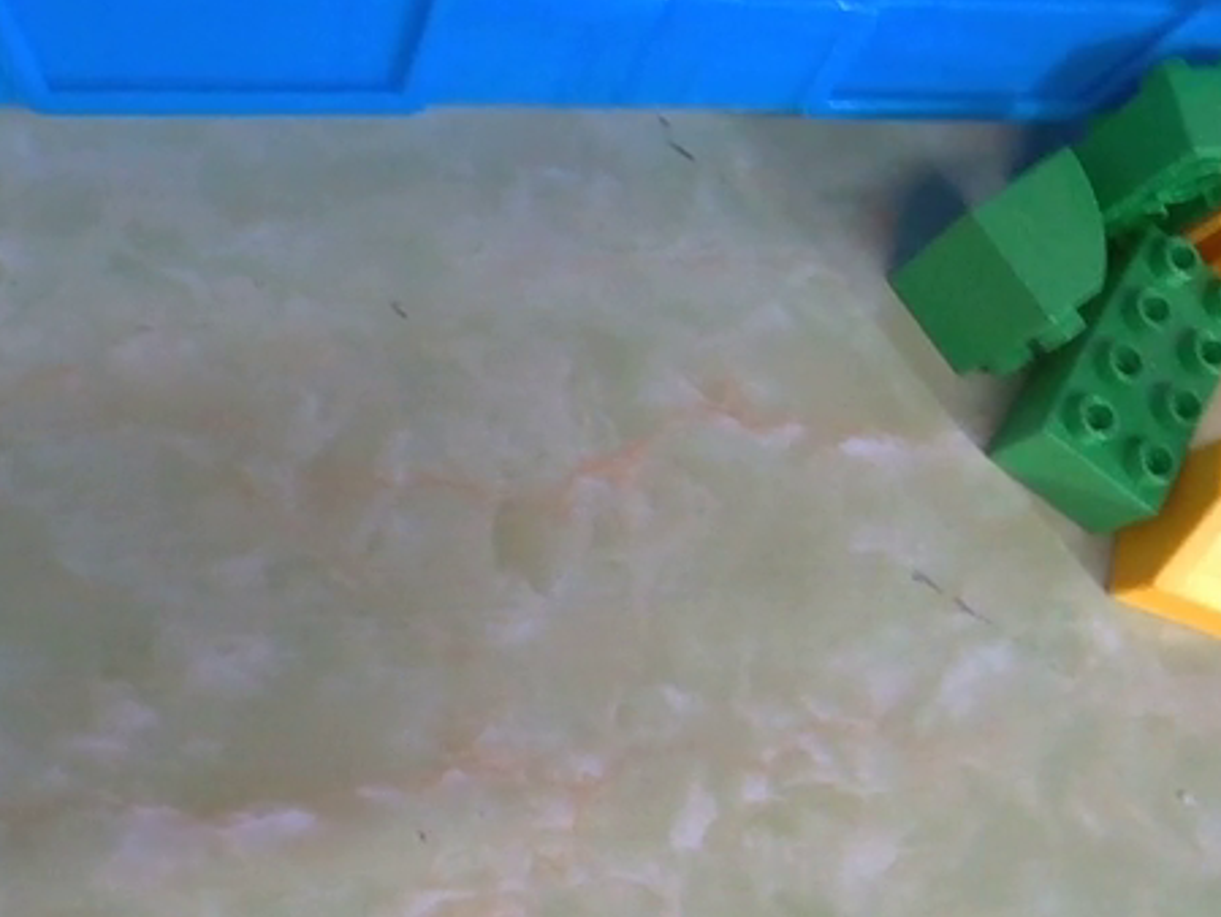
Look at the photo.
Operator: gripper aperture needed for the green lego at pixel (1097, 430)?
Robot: 32 mm.
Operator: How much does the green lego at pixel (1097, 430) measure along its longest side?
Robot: 65 mm.
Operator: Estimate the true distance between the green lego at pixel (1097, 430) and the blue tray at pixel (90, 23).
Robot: 212 mm.
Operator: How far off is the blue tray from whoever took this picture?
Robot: 176 mm.
